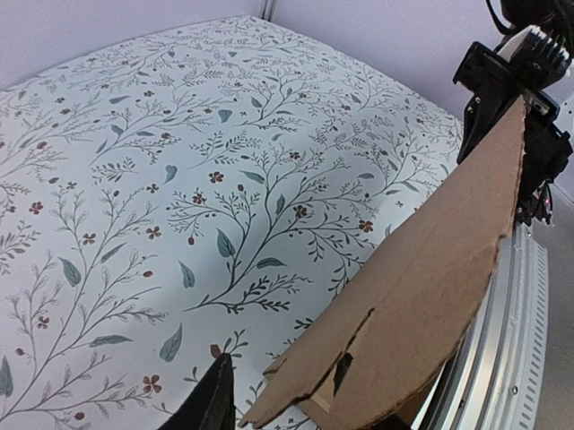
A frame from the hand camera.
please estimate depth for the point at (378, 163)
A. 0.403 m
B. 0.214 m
A
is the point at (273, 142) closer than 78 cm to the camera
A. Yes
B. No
A
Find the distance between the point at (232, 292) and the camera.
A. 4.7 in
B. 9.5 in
B
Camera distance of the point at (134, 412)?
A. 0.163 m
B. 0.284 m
A
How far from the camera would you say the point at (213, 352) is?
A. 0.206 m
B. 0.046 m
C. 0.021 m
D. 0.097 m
A
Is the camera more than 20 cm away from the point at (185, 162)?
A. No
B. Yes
B
